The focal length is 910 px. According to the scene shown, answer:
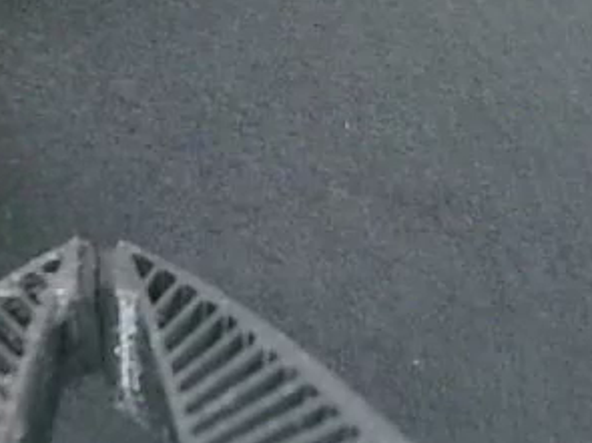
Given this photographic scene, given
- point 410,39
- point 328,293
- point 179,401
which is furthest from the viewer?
point 410,39

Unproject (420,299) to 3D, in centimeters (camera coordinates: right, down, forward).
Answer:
(3.0, 1.9, 23.5)

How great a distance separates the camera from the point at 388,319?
0.229 m

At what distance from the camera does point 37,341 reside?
10.7 cm

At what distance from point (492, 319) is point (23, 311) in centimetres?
15.2

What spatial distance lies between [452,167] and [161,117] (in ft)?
0.272

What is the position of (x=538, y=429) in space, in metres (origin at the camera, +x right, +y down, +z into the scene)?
(0.056, 0.048, 0.232)

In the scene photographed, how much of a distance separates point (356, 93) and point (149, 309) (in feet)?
0.506

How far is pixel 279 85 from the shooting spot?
9.79 inches

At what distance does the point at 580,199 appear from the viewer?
0.893 ft

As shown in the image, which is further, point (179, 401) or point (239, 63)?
point (239, 63)

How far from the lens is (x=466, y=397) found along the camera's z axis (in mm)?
227

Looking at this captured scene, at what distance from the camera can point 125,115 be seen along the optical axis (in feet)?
0.738

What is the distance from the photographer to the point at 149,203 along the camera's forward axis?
0.217 m

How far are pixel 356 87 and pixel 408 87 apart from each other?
0.017m

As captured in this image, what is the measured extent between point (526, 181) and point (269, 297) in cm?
9.1

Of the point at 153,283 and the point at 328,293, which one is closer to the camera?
the point at 153,283

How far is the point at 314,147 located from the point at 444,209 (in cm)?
3.8

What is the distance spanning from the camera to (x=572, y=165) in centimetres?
27.8

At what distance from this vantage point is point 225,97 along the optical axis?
0.240 meters

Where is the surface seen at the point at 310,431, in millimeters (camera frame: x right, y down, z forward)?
(1, 21, 96)

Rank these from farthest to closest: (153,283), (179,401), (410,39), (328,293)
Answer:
(410,39) → (328,293) → (153,283) → (179,401)

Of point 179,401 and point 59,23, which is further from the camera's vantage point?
point 59,23
